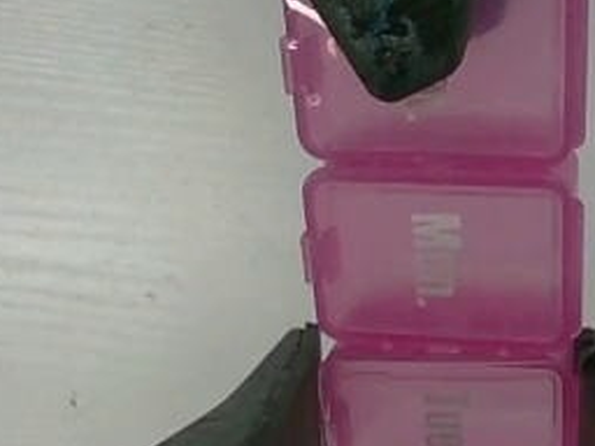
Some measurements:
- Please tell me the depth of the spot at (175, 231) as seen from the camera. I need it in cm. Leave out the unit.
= 28.3
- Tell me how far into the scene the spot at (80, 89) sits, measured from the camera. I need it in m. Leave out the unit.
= 0.277
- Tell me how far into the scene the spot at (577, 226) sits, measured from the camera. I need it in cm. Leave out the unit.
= 12.2
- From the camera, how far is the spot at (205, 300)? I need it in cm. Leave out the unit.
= 28.6
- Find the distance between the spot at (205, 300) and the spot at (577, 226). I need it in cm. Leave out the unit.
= 17.8
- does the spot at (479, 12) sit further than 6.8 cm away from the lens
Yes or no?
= Yes
